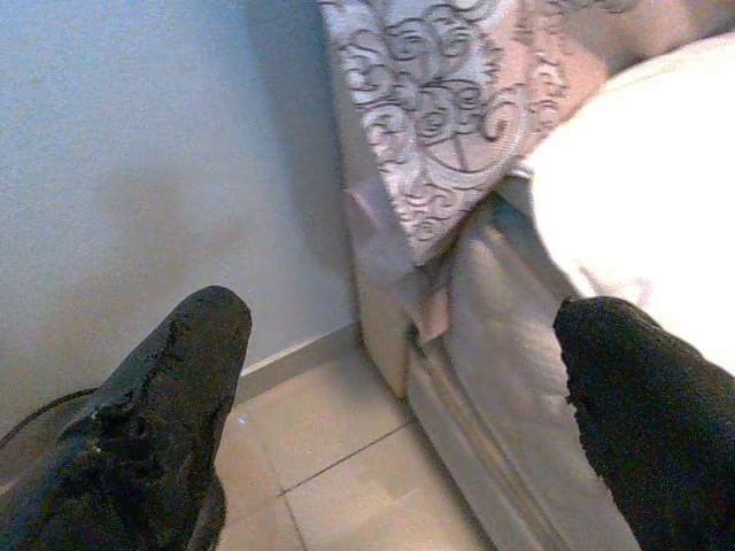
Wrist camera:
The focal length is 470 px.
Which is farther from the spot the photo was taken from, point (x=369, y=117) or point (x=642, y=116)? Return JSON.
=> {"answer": "point (x=642, y=116)"}
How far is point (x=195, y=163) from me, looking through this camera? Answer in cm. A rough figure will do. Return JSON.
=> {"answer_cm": 46}
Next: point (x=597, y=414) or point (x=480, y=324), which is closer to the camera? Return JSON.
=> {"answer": "point (x=597, y=414)"}
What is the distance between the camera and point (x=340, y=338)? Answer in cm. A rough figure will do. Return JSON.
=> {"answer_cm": 85}
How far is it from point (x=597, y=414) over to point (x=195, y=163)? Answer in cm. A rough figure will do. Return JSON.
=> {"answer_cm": 45}
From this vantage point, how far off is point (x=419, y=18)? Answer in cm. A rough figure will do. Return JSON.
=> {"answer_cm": 24}
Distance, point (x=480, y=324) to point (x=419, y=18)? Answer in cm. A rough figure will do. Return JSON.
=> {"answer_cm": 27}
